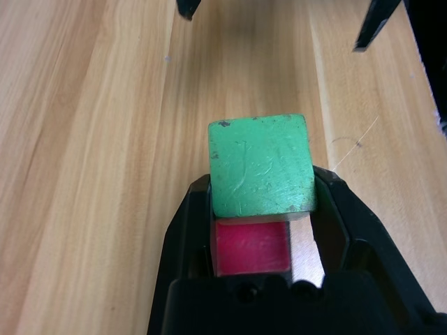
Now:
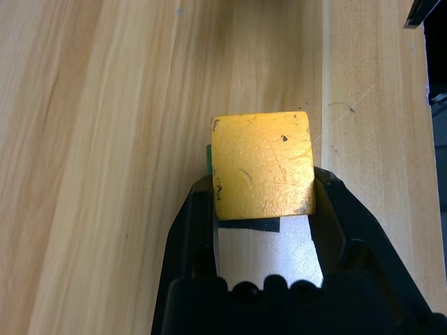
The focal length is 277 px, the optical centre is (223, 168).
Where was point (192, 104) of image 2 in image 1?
[184, 150]
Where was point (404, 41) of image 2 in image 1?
[403, 70]
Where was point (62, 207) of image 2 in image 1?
[38, 277]
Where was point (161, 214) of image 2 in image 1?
[153, 278]
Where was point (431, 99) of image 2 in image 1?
[443, 127]
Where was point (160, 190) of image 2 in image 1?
[152, 248]
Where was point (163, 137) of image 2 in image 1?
[154, 188]
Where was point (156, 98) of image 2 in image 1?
[146, 146]
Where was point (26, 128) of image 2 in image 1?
[5, 188]
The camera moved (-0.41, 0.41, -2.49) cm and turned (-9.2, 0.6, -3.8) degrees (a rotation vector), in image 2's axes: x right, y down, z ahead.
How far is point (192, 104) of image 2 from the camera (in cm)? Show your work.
Same point in image 1: (184, 150)
Lens distortion: small
Corrected for the turn = (184, 150) rotated by (9.2, -0.6, 3.8) degrees = (183, 102)
Shift in x = 183 - 192 = -9 px, too small to triangulate
Depth by eye ≈ 24.7 cm
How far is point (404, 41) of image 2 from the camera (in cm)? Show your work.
Same point in image 1: (403, 70)
Lens distortion: small
Corrected for the turn = (403, 70) rotated by (9.2, -0.6, 3.8) degrees = (419, 31)
Shift in x = 419 - 404 = 15 px
Pixels from centre = 419 - 223 = 196 px
Depth = (focal length * move right - pixels from centre * move ahead) / shift = (277 * (-0.41) - 196 * (-2.49)) / 15 = (-113.57 - (-488.04)) / 15 = 374.47 / 15 = 25.0 cm
